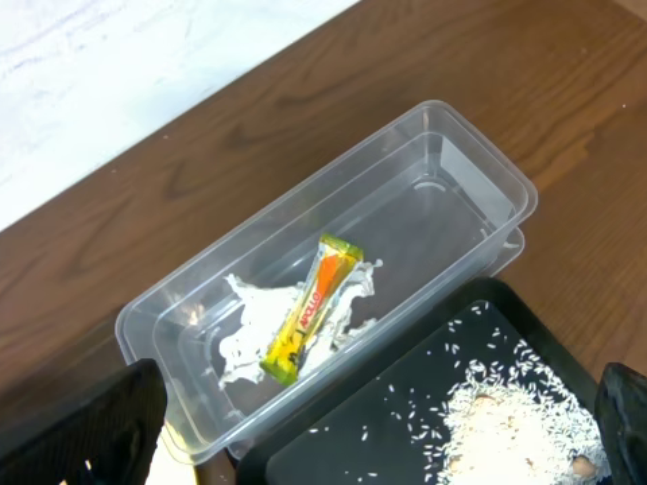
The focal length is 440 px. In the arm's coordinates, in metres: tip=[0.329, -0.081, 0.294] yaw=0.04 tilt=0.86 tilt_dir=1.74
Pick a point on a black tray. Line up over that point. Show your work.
Black tray: at (326, 457)
Going straight down, the gripper lands at: (431, 427)
Error right in the image ≈ -0.088 m
Error up in the image ≈ -0.023 m
Image right, in the arm's axes = (cos(yaw), sin(yaw)) = (cos(0.04), sin(0.04)) = (0.999, 0.040)
Image up, in the arm's axes = (-sin(yaw), cos(yaw)) = (-0.040, 0.999)
Move = error right × image right + error up × image up = -0.088 × (0.999, 0.040) + (-0.023) × (-0.040, 0.999) = (-0.087, -0.026) m
Goal = tip + move = (0.329, -0.081) + (-0.087, -0.026) = (0.242, -0.107) m
Distance to move = √((-0.087)² + (-0.026)²) = 0.091 m
Lined up to begin with (within 0.02 m)? 0.091 ≥ 0.02, so no
